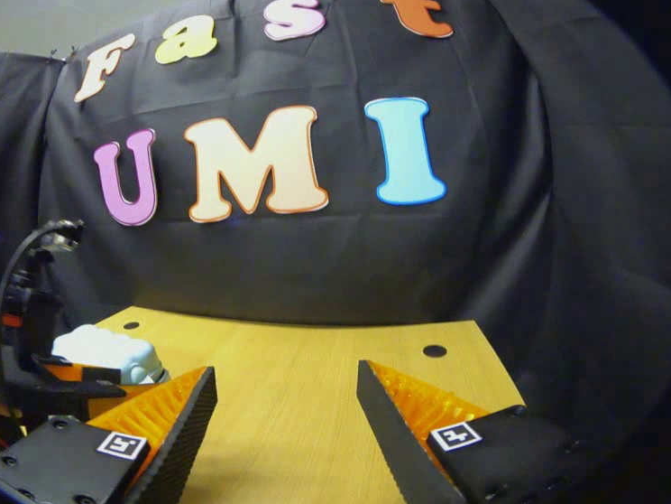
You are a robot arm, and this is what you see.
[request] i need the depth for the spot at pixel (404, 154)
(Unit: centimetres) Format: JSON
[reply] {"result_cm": 66.1}
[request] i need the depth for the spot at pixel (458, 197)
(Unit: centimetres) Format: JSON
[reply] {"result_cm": 67.0}
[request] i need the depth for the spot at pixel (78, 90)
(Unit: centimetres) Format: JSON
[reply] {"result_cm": 62.5}
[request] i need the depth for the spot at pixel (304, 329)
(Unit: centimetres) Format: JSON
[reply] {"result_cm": 75.3}
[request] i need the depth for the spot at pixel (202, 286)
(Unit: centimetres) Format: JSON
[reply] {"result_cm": 75.0}
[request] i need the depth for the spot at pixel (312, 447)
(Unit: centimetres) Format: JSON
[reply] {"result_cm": 35.7}
